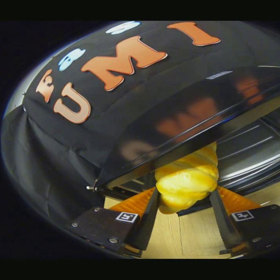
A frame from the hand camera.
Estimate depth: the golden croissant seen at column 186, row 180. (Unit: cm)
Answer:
10.8 cm
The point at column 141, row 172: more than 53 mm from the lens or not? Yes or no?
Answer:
yes
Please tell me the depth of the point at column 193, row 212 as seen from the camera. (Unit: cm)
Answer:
19.2 cm
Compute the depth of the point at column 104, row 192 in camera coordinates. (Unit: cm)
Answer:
18.6 cm
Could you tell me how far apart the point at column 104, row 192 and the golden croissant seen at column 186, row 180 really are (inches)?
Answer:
5.5 in
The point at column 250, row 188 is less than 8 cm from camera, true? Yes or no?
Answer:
no
